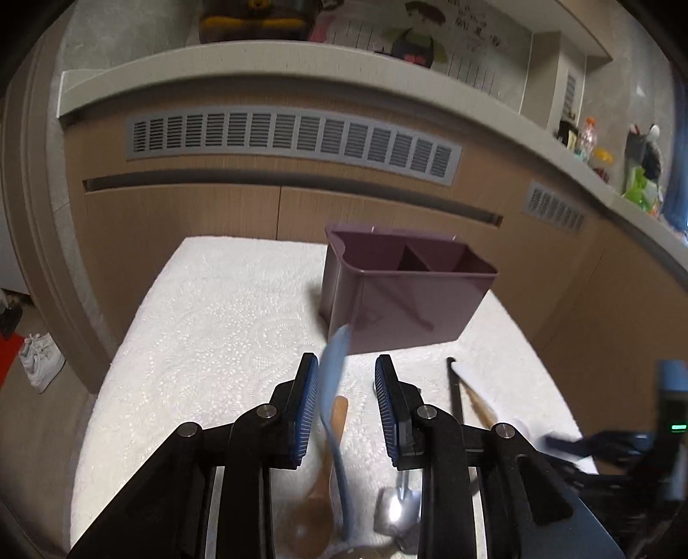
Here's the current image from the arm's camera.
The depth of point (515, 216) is 19 inches.
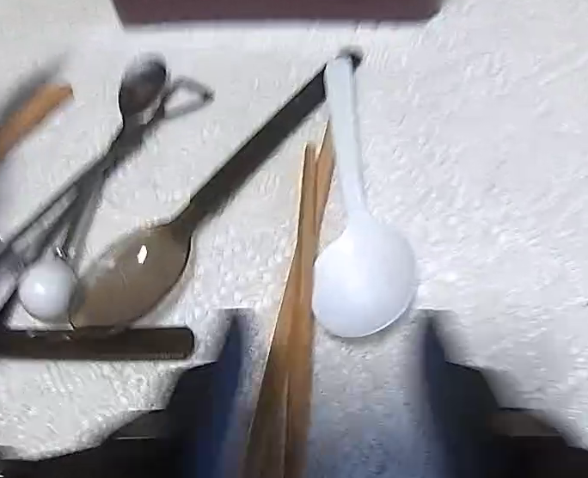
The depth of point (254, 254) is 7 inches.
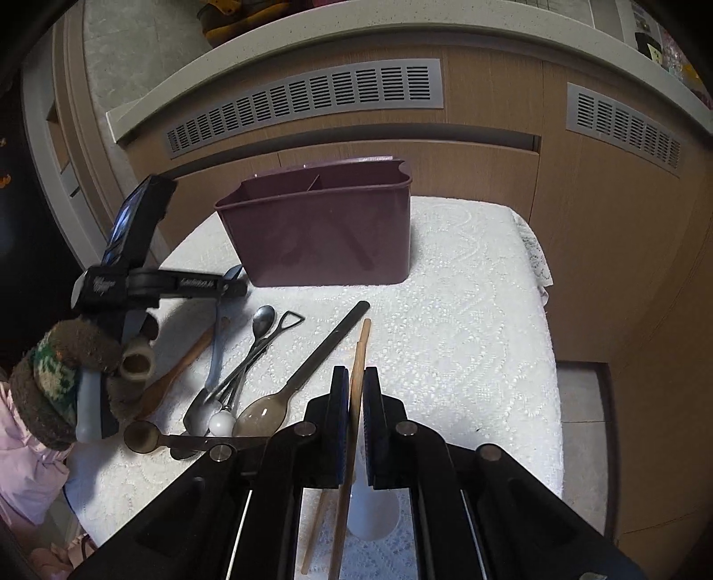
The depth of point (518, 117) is 11 inches.
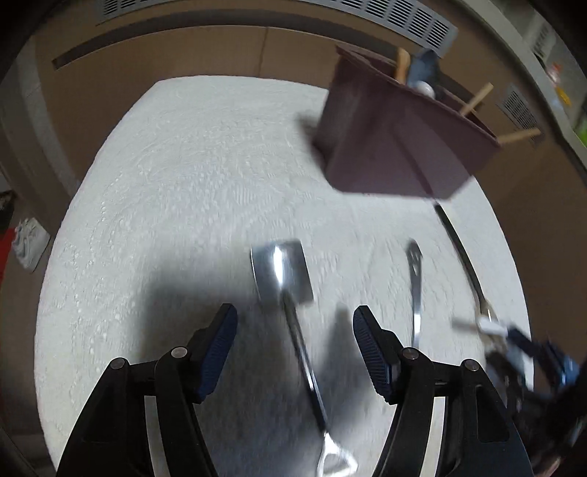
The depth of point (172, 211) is 6 inches.
